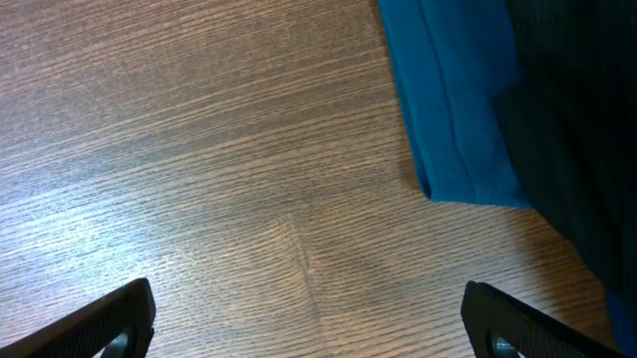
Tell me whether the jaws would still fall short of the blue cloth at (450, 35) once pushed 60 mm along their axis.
yes

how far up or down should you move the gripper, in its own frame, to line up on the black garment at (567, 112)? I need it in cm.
4.0 up

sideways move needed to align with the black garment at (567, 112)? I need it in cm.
10.8 to the right

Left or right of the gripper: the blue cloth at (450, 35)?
right

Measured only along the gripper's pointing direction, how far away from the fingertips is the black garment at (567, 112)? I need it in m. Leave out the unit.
0.065

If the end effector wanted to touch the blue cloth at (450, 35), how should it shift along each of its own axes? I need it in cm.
6.5 to the right; 7.0 up; 10.0 forward

